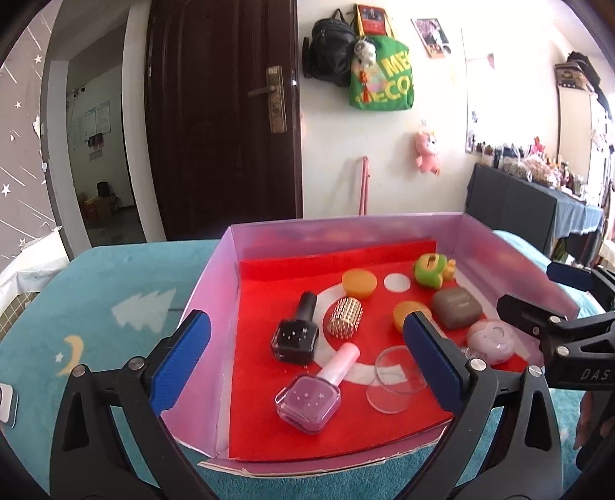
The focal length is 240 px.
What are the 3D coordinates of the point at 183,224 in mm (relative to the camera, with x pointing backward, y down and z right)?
(-1135, -109, -645)

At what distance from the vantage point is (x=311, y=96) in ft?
3.239

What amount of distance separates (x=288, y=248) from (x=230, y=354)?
0.135m

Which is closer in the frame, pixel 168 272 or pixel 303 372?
pixel 303 372

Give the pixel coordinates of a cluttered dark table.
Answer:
(518, 207)

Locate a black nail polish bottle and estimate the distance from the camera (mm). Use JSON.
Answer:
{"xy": [293, 334], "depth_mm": 180}

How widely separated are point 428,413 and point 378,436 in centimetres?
4.2

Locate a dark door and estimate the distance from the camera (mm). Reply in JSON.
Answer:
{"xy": [218, 115], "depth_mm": 810}

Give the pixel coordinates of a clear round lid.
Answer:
(396, 378)

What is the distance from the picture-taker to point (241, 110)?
0.782 metres

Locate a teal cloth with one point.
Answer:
[96, 292]

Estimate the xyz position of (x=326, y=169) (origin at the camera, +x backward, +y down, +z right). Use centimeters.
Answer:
(-117.2, -39.1, 10.9)

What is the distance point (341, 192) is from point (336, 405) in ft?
3.880

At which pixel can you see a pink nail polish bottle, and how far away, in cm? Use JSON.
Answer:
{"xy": [311, 396], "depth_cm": 12.7}

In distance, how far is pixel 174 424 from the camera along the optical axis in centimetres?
8.1

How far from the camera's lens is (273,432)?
120 millimetres

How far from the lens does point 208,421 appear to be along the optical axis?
0.369 ft

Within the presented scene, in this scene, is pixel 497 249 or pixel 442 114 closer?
pixel 497 249

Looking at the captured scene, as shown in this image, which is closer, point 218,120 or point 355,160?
point 218,120

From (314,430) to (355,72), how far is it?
1128mm

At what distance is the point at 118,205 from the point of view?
3.042 m

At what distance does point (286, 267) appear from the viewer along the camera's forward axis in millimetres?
267

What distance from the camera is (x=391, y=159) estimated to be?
1.154 meters
